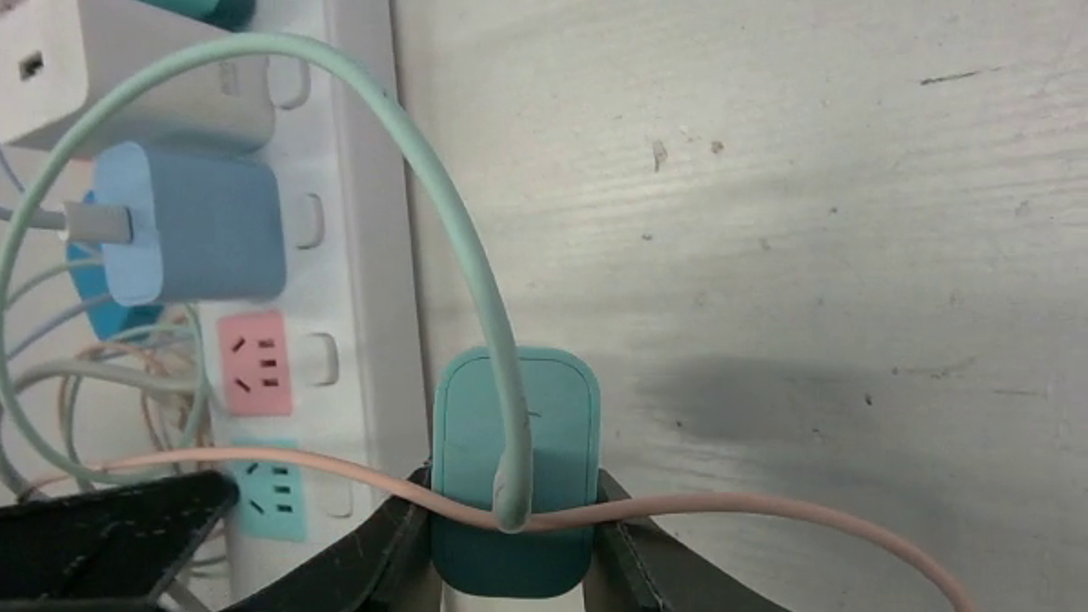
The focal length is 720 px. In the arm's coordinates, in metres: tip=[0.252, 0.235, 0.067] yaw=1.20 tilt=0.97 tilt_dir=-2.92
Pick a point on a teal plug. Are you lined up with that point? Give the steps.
Teal plug: at (479, 561)
Where the gripper would land if lowered straight down: (646, 449)
Offset right in the image ~ 0.011 m (measured in the arm's xy plane; from this camera angle, the point appears left of the landing spot)
Offset up in the image ~ -0.008 m
Image right, in the arm's axes = (cos(yaw), sin(yaw)) = (cos(1.20), sin(1.20)) = (0.362, 0.932)
Image up, in the arm's axes = (-sin(yaw), cos(yaw)) = (-0.932, 0.362)
Move = offset right * image right + offset up * image up = 0.011 * (0.362, 0.932) + (-0.008) * (-0.932, 0.362) = (0.011, 0.007) m
Target = tip + move = (0.252, 0.235) + (0.011, 0.007) = (0.263, 0.242) m
Distance to move = sqrt(0.011**2 + 0.007**2) = 0.013 m
Lined up (within 0.02 m)? 0.013 < 0.02, so yes
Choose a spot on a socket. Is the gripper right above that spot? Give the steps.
Socket: at (253, 339)
Where the gripper would land if lowered straight down: (646, 449)
Offset right in the image ~ -0.111 m
Offset up in the image ~ 0.028 m
Image right, in the arm's axes = (cos(yaw), sin(yaw)) = (cos(1.20), sin(1.20)) = (0.362, 0.932)
Image up, in the arm's axes = (-sin(yaw), cos(yaw)) = (-0.932, 0.362)
Move = offset right * image right + offset up * image up = -0.111 * (0.362, 0.932) + 0.028 * (-0.932, 0.362) = (-0.066, -0.093) m
Target = tip + move = (0.252, 0.235) + (-0.066, -0.093) = (0.186, 0.142) m
Distance to move = sqrt((-0.066)**2 + (-0.093)**2) = 0.114 m
Lined up (within 0.02 m)? 0.114 >= 0.02, so no
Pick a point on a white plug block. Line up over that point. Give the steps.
White plug block: at (55, 53)
Where the gripper would land if lowered straight down: (646, 449)
Offset right in the image ~ -0.103 m
Offset up in the image ~ 0.096 m
Image right, in the arm's axes = (cos(yaw), sin(yaw)) = (cos(1.20), sin(1.20)) = (0.362, 0.932)
Image up, in the arm's axes = (-sin(yaw), cos(yaw)) = (-0.932, 0.362)
Move = offset right * image right + offset up * image up = -0.103 * (0.362, 0.932) + 0.096 * (-0.932, 0.362) = (-0.127, -0.061) m
Target = tip + move = (0.252, 0.235) + (-0.127, -0.061) = (0.125, 0.174) m
Distance to move = sqrt((-0.127)**2 + (-0.061)**2) = 0.141 m
Lined up before moving (within 0.02 m)? 0.141 >= 0.02, so no
